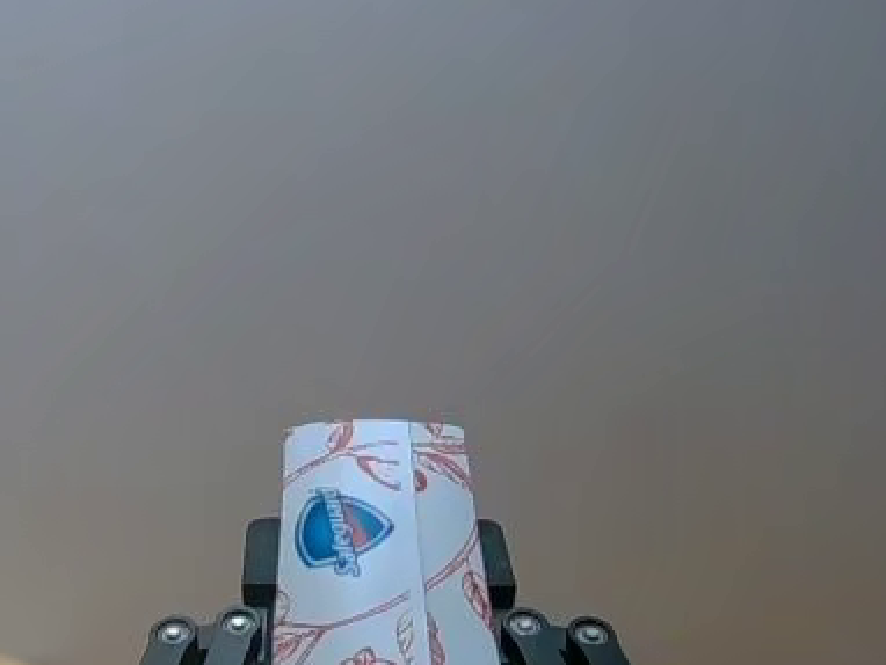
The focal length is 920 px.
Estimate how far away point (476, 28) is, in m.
0.376
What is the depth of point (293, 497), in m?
0.160
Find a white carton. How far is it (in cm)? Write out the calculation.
Pixel: (386, 638)
Edge pixels: (279, 584), (483, 580)
Size in the image = √((483 − 279)² + (584 − 580)²) = 204 px
True size ≈ 3.3 cm
Distance from the camera = focal length × true size ÷ size in the image = 920 × 3.3 ÷ 204 = 14.9 cm
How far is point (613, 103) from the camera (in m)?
0.367
